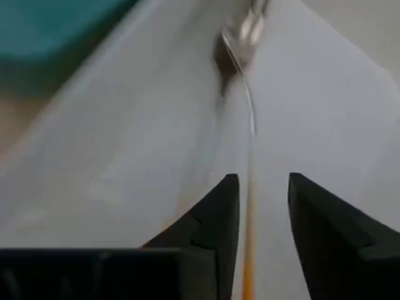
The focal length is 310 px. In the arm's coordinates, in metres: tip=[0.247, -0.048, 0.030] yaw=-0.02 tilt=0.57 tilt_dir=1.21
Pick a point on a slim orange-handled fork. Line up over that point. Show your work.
Slim orange-handled fork: pixel (242, 46)
Going straight down, the gripper lands at: (241, 184)
Gap right in the image ~ 0.001 m
Gap up in the image ~ 0.073 m
Image right, in the arm's axes = (cos(yaw), sin(yaw)) = (cos(-0.02), sin(-0.02)) = (1.000, -0.020)
Image up, in the arm's axes = (-sin(yaw), cos(yaw)) = (0.020, 1.000)
Move = gap right * image right + gap up * image up = 0.001 * (1.000, -0.020) + 0.073 * (0.020, 1.000) = (0.002, 0.073) m
Target = tip + move = (0.247, -0.048) + (0.002, 0.073) = (0.249, 0.025) m
Length of the move = sqrt(0.002**2 + 0.073**2) = 0.073 m
Lined up to begin with (within 0.02 m)? 0.073 >= 0.02, so no
